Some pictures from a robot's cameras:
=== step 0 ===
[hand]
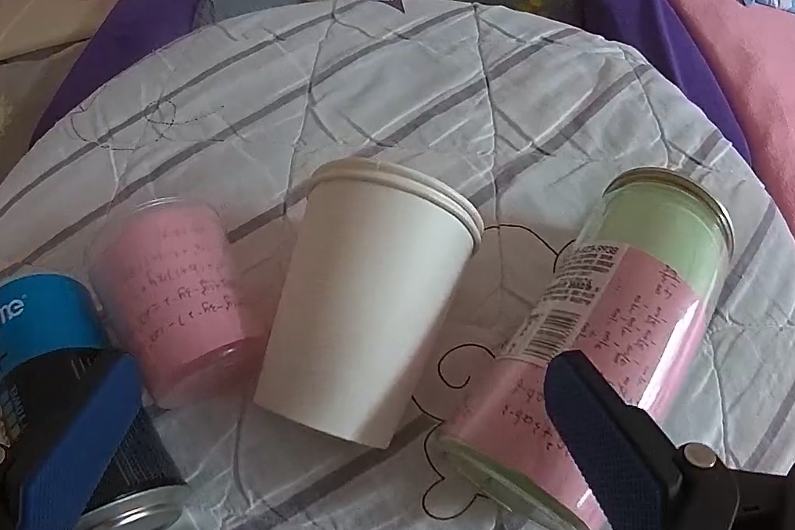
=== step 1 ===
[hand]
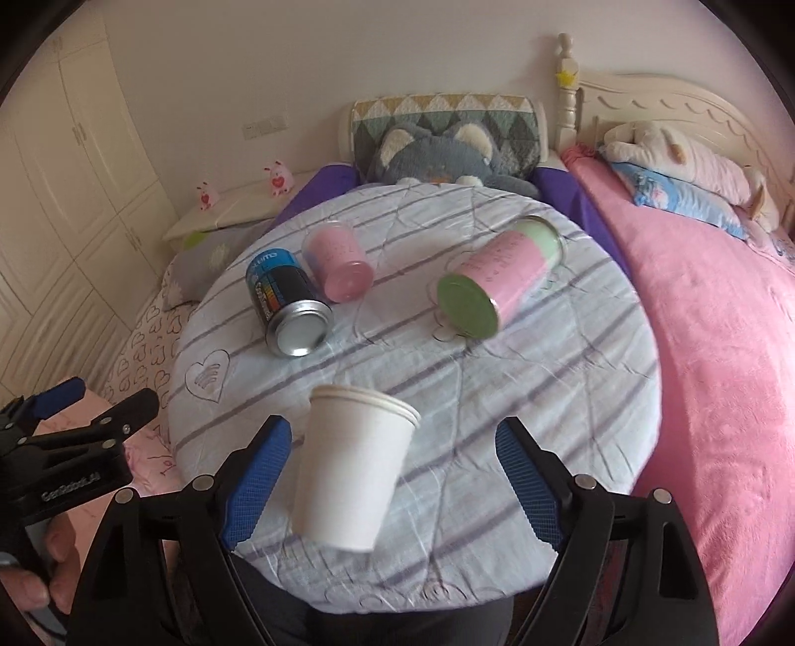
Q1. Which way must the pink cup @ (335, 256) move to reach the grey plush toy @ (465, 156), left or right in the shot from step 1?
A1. right

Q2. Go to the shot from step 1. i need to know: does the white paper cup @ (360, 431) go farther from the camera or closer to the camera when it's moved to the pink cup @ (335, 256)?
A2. farther

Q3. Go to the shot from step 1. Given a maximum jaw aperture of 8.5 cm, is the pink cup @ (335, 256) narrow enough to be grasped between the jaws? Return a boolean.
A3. true

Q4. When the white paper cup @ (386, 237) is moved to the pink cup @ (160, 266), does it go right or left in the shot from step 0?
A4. left

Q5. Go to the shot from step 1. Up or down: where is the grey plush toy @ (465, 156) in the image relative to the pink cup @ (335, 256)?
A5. up

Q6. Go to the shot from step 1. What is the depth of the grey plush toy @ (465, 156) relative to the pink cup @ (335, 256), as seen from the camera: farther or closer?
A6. farther

